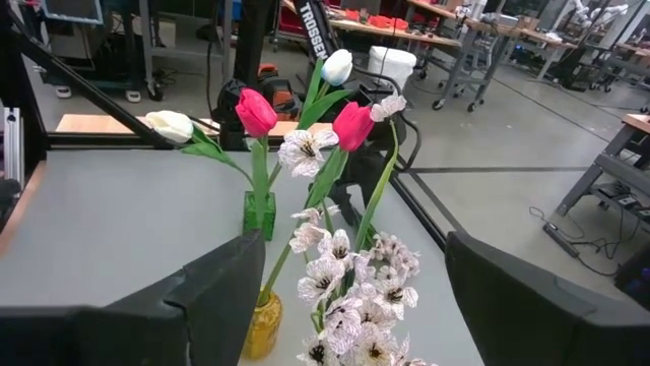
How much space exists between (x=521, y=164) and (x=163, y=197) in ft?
10.810

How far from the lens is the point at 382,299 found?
195 mm

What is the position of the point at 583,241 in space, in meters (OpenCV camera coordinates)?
(1.804, 0.400, 2.279)

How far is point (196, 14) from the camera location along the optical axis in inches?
115.17

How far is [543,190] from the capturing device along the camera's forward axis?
2.767 m

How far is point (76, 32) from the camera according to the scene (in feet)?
7.188

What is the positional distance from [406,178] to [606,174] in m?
1.538

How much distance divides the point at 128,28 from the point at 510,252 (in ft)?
9.788

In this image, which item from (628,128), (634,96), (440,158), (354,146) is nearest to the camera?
(354,146)

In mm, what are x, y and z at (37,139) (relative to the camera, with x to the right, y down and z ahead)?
(-526, -81, 588)

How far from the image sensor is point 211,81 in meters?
2.920

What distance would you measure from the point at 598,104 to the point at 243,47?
644.4cm

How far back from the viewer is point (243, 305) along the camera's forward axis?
0.083 m

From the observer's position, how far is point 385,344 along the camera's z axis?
17.5 cm

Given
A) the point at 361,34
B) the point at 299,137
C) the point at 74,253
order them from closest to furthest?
the point at 299,137 < the point at 74,253 < the point at 361,34

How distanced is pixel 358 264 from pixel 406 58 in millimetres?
3041

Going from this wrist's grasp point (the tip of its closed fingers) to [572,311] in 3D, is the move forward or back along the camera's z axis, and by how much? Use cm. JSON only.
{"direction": "back", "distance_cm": 5.1}

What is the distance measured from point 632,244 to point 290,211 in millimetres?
2900

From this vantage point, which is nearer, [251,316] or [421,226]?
[251,316]

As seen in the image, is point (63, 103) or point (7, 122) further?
point (63, 103)

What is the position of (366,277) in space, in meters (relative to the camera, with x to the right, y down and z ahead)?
(0.026, 0.060, 0.213)

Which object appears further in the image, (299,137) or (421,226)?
(421,226)

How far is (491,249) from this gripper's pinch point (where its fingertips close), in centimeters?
4.0

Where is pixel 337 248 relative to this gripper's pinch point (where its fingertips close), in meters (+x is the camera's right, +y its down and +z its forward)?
(-0.004, 0.023, 0.105)

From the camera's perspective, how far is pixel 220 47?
9.275 ft

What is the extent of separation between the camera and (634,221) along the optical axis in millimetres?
2390

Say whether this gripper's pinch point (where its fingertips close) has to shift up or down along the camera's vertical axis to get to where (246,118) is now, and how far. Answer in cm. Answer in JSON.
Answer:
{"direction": "up", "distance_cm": 8.1}
